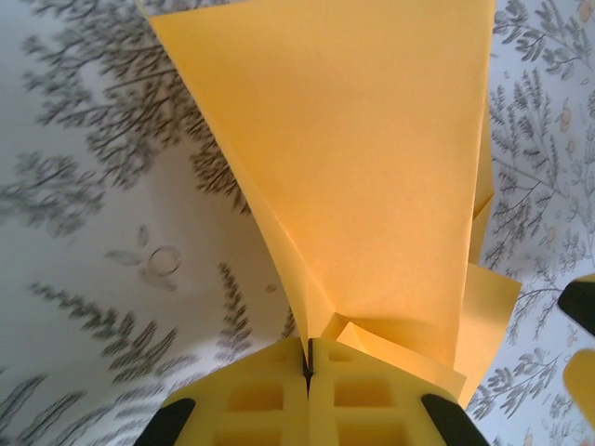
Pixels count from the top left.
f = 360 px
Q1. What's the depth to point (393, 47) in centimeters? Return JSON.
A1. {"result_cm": 11.0}

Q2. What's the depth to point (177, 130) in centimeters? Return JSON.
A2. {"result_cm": 9.2}

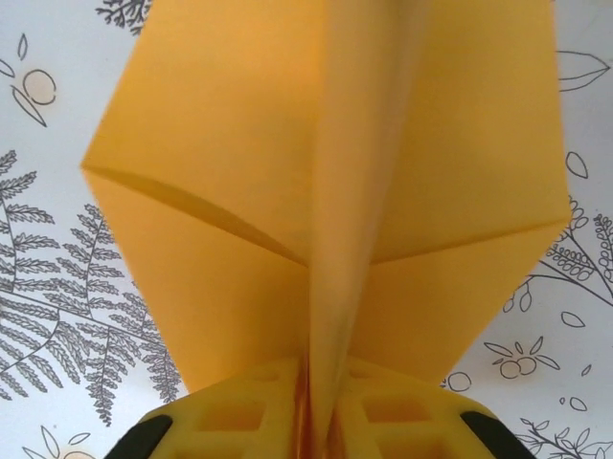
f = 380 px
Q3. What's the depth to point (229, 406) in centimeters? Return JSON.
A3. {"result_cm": 6.9}

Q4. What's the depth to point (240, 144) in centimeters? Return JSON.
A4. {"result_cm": 8.1}

